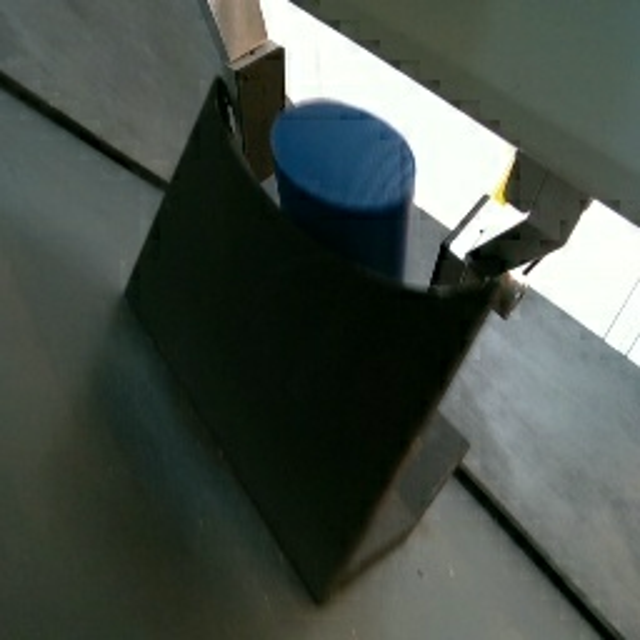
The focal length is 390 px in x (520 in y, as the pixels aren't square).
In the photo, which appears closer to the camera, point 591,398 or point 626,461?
point 626,461

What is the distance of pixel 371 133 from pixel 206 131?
0.061 meters

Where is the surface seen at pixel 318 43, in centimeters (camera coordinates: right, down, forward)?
(1.1, -38.3, 71.1)

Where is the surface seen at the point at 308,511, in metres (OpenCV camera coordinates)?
(-0.001, 0.038, 0.105)

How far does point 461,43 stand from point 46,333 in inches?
4.51

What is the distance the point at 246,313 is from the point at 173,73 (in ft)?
1.155

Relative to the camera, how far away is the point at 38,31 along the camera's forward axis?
28.9 centimetres

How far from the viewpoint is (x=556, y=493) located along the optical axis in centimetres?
28.3

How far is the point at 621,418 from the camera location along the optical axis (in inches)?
12.64

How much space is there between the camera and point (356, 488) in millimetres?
99

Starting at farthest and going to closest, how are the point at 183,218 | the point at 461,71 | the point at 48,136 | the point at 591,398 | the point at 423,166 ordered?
the point at 423,166 → the point at 591,398 → the point at 48,136 → the point at 183,218 → the point at 461,71

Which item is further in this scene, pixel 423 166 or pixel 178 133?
pixel 423 166

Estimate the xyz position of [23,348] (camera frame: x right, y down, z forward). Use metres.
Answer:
(-0.073, 0.005, 0.098)

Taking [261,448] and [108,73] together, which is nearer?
[261,448]

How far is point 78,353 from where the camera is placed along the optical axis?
0.364 ft

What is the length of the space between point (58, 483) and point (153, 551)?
2.1 centimetres

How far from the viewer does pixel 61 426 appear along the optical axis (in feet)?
0.288

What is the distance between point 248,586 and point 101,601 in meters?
0.033

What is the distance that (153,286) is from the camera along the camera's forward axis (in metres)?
0.151

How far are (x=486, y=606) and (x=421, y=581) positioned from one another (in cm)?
4.3

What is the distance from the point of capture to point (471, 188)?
537 mm

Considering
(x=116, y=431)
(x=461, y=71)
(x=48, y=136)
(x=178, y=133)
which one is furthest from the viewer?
(x=178, y=133)

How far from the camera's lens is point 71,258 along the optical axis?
0.152 m
